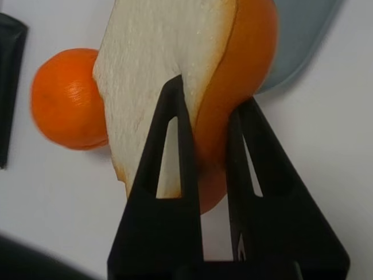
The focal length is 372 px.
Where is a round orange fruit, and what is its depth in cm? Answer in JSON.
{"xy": [64, 100], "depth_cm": 24.0}
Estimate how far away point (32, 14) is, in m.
0.403
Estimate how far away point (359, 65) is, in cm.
19.5
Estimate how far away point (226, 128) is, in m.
0.102
